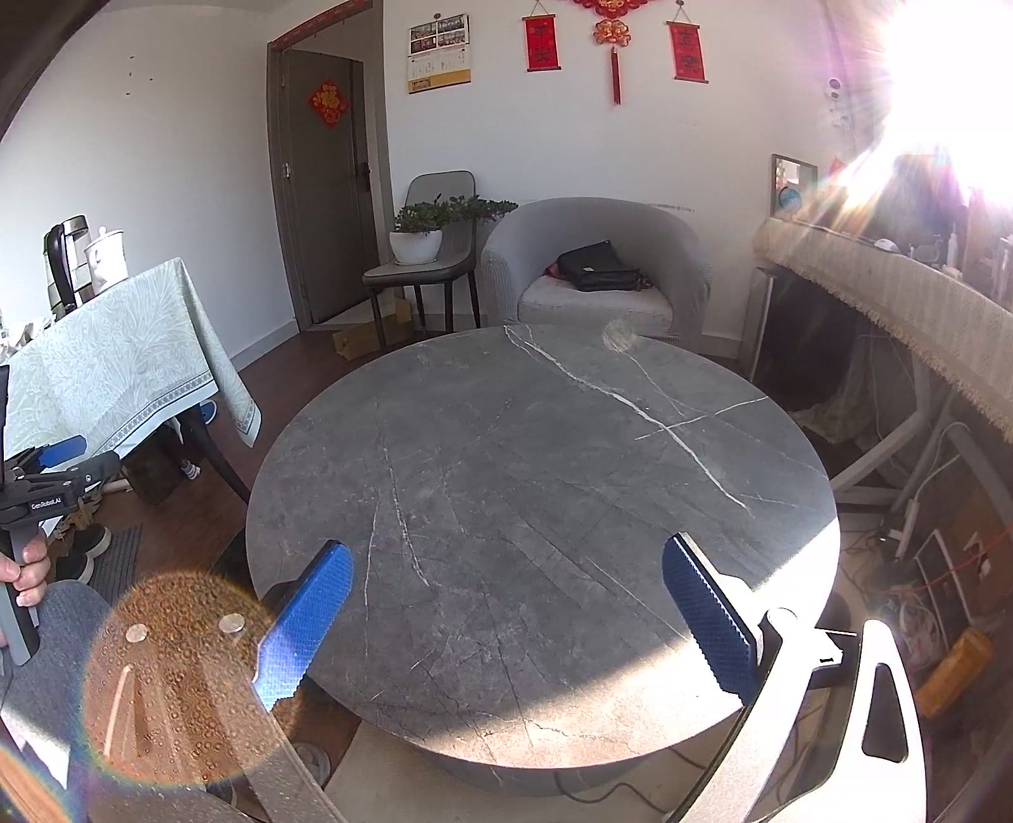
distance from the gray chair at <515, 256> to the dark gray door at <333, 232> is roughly 186 centimetres
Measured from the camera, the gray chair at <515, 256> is 112 centimetres away.
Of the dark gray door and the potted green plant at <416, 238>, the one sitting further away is the dark gray door.
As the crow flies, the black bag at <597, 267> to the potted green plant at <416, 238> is 71 centimetres.
